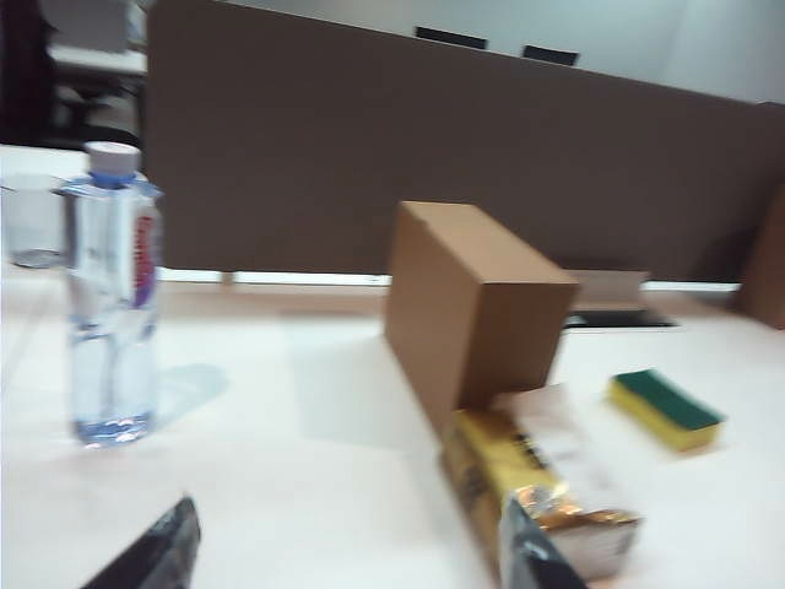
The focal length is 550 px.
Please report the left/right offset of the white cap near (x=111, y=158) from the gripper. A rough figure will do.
left: 19 cm
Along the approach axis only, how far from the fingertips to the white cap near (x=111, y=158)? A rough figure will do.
30 cm
